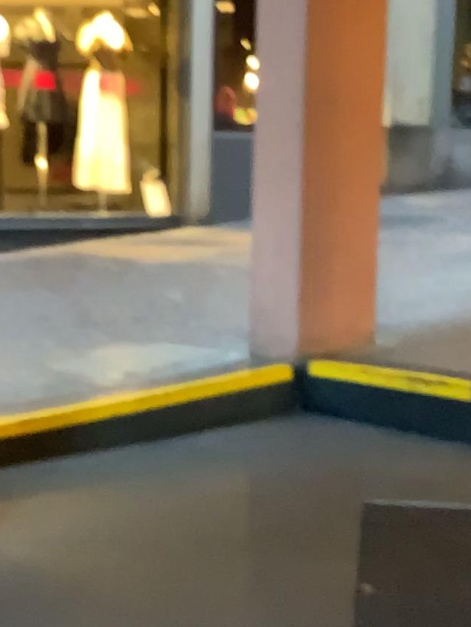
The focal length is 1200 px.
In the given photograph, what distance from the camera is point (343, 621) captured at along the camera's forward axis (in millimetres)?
2544

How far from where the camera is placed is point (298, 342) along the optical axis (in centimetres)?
502

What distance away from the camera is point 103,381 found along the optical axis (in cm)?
480

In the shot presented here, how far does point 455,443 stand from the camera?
4.24 m

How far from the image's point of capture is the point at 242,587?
2729 millimetres

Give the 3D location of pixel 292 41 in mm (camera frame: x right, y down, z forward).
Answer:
(230, -1110, 4990)

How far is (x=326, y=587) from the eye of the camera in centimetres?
275

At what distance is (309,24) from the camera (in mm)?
4918

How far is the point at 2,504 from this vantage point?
338 cm

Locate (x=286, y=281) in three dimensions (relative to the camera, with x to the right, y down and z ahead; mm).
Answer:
(213, -133, 5027)

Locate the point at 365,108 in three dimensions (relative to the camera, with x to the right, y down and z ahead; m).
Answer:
(0.53, -0.84, 5.02)

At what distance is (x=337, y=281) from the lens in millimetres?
5037
